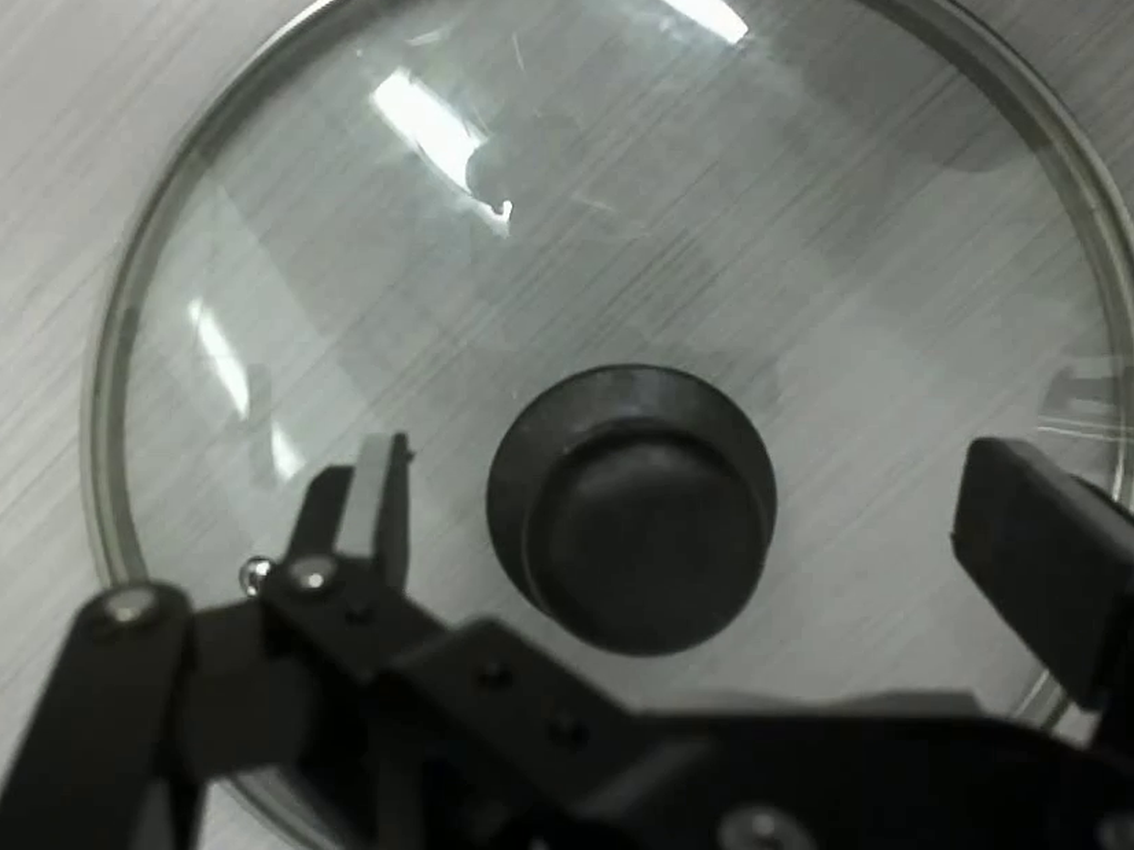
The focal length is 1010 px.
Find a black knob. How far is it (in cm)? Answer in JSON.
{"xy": [632, 477], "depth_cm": 18.2}
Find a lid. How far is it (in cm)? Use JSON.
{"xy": [632, 138], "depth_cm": 22.9}
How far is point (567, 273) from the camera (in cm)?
23.6
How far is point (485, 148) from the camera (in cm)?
23.2
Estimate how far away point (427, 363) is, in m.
0.243
